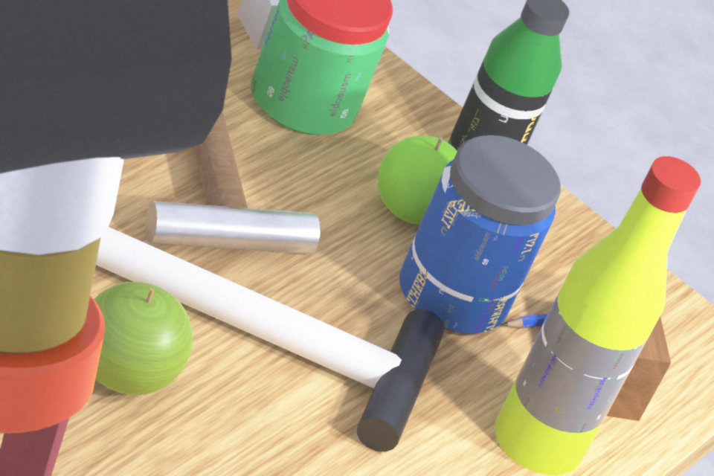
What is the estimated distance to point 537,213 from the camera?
157.7 cm

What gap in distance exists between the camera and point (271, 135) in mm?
1732

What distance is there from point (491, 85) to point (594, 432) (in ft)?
0.900

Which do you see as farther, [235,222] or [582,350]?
[235,222]

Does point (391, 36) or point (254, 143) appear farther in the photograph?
point (391, 36)

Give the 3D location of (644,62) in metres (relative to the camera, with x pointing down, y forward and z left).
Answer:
(-0.215, 3.090, -0.352)

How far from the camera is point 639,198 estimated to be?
1455 millimetres

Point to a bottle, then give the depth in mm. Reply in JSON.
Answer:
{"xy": [596, 329], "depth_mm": 1491}

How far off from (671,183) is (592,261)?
7.8 cm

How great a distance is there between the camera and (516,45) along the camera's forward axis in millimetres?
1692

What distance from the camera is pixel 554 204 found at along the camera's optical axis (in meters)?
1.588

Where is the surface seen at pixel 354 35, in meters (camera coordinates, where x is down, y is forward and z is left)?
(-0.135, 1.685, 0.002)

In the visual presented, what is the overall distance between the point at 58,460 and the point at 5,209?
0.564 m

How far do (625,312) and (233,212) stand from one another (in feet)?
0.925

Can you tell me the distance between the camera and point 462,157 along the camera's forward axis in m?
1.589

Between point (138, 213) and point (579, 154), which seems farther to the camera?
point (579, 154)

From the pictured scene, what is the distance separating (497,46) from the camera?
1.703 meters

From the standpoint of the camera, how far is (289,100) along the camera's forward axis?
1721 millimetres
